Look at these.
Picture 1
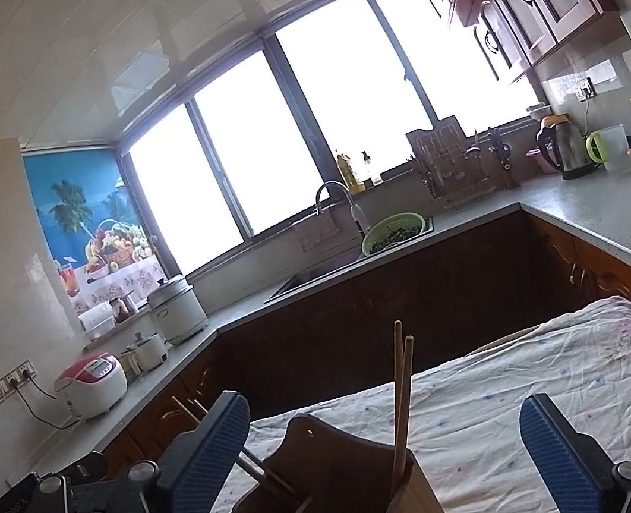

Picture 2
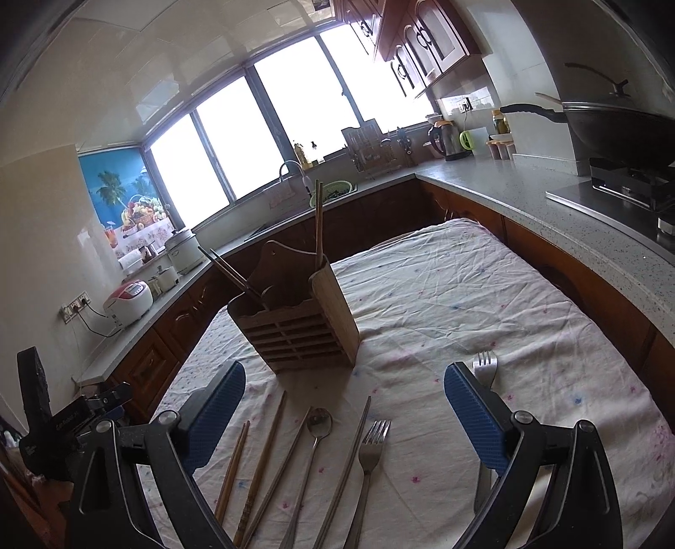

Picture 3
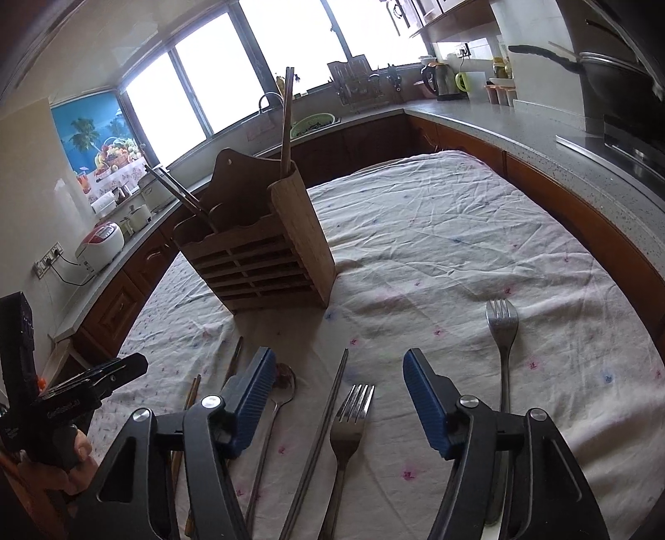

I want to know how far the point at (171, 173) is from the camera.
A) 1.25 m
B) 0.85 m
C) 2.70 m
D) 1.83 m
D
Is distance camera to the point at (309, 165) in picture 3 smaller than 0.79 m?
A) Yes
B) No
B
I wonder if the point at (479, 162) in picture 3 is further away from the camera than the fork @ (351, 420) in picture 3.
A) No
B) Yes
B
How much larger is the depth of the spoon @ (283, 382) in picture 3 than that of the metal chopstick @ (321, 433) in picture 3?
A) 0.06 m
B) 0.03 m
B
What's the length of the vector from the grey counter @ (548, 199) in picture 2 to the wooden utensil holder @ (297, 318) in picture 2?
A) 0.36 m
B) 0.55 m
B
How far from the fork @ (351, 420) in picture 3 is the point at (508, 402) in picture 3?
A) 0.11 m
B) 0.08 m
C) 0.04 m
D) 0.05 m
A
